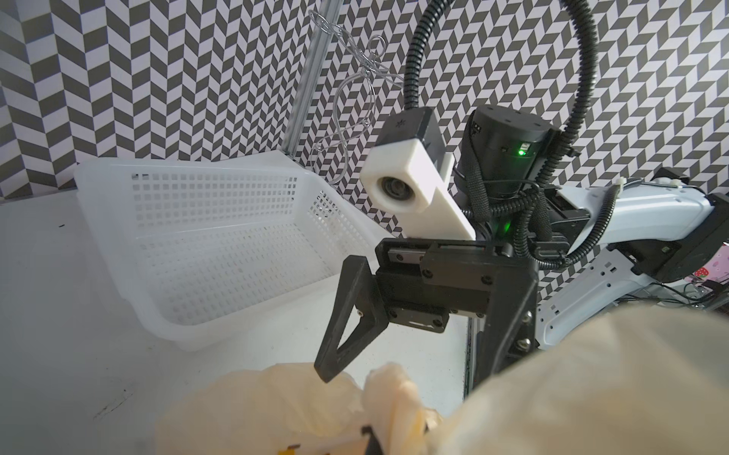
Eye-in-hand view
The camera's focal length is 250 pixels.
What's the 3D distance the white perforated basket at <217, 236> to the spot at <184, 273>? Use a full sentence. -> The direct distance between the white perforated basket at <217, 236> and the spot at <184, 273> works out to 3.5 inches.
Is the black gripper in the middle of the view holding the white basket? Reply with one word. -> No
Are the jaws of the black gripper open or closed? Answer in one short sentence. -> The black gripper's jaws are open.
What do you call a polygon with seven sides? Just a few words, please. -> A heptagon
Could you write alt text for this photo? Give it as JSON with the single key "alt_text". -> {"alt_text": "A robot arm with a black gripper and a white-housed camera beside an empty white perforated basket, in front of zigzag-patterned walls."}
